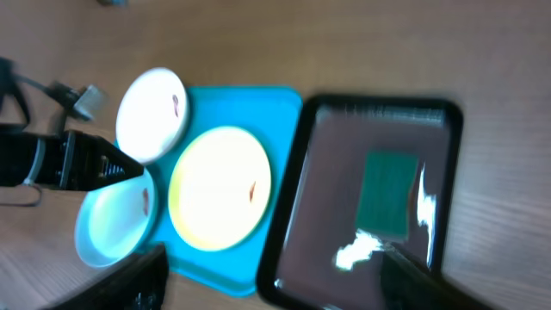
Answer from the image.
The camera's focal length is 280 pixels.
- the spot at (352, 53)/the spot at (104, 144) farther from lens: The spot at (352, 53)
- distance camera to the spot at (487, 12): 13.5 inches
- camera depth of the spot at (287, 85): 17.6 inches
